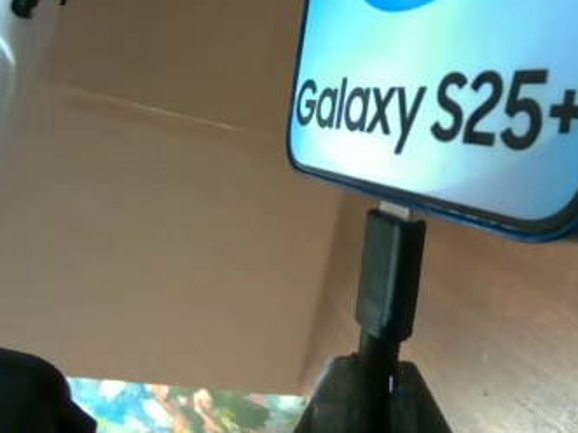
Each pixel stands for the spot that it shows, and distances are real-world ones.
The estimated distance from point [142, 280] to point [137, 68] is 29 cm.
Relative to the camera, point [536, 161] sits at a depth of 6 cm.
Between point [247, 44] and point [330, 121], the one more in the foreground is point [330, 121].
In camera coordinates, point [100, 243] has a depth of 82 cm.
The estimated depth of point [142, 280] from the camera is 84 cm.
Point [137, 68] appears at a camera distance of 76 cm.
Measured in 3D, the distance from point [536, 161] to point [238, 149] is 77 cm.
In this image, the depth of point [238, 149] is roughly 81 cm.
